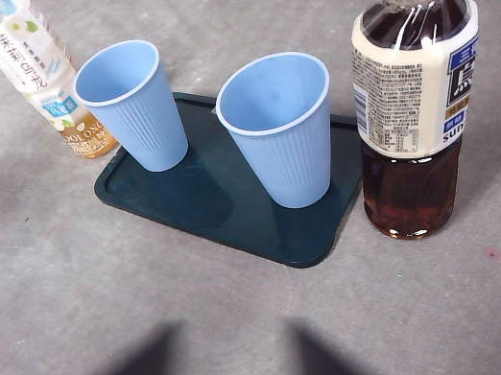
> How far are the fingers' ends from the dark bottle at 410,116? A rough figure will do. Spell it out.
Seventeen centimetres
